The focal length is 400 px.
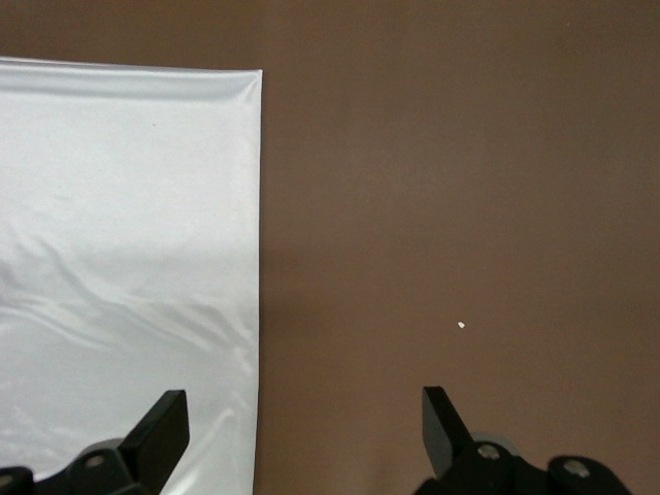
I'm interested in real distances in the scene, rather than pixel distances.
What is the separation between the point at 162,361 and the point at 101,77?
409 millimetres

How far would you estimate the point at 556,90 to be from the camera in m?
0.570

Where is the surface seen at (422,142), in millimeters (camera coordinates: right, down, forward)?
(128, -152, 571)

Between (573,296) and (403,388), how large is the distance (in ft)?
0.961

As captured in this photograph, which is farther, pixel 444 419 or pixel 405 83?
pixel 405 83

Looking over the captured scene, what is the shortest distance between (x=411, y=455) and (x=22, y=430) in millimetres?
586

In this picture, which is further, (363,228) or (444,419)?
(363,228)

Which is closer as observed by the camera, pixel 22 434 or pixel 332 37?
pixel 332 37

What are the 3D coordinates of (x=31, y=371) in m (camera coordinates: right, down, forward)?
(-0.441, 0.180, 0.579)

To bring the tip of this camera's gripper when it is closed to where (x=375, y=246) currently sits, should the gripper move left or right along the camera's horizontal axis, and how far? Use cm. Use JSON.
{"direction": "right", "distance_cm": 7.4}

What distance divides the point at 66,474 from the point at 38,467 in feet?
2.218

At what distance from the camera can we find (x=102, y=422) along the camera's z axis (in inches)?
23.23

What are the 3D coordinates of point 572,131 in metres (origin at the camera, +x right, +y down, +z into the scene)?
(0.350, -0.171, 0.576)

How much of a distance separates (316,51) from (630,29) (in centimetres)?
44.9

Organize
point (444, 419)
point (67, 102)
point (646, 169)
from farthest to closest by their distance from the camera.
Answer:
point (646, 169)
point (67, 102)
point (444, 419)

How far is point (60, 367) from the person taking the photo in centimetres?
58.0

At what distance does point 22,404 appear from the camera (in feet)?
1.914

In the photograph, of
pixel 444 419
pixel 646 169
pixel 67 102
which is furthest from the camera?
pixel 646 169

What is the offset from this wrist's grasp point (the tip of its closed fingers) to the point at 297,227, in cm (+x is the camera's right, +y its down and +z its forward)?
(-4.0, -9.1, 41.2)

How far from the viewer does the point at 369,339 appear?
595mm

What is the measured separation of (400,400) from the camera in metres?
0.606

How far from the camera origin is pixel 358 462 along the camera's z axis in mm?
614

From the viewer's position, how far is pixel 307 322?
0.590 meters

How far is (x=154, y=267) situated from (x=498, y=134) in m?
0.532

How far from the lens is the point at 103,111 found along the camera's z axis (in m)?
0.548

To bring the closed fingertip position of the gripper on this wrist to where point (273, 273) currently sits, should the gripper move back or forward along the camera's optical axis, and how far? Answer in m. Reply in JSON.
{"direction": "forward", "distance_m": 0.417}

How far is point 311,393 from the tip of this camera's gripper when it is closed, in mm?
465
